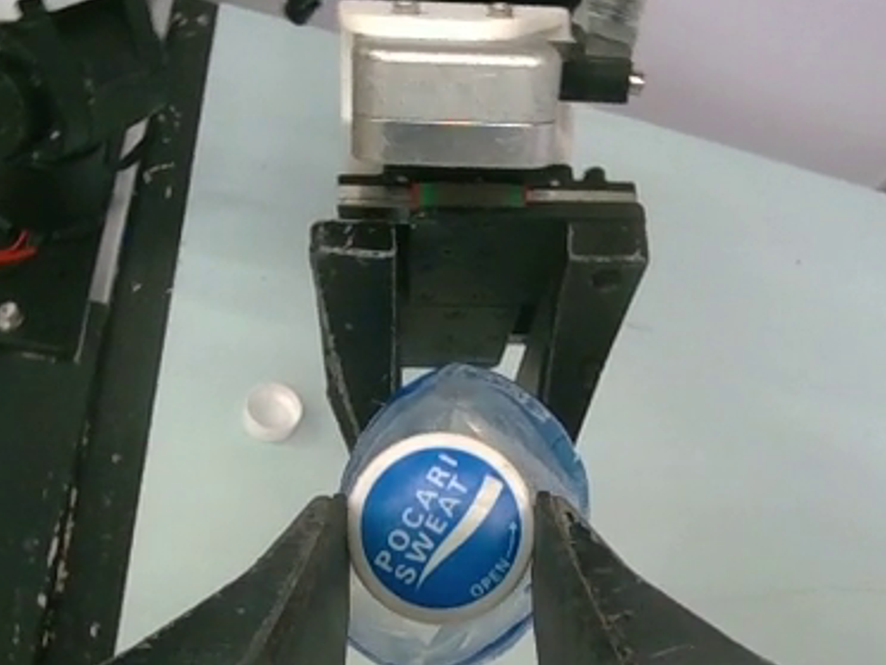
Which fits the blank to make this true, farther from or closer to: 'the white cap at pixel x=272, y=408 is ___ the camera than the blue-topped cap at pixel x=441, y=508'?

farther from

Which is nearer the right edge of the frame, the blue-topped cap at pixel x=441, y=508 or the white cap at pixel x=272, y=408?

the blue-topped cap

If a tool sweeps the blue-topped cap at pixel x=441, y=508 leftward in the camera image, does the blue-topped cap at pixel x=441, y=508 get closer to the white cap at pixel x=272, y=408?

yes

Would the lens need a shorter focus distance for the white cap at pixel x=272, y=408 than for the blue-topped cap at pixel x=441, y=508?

no

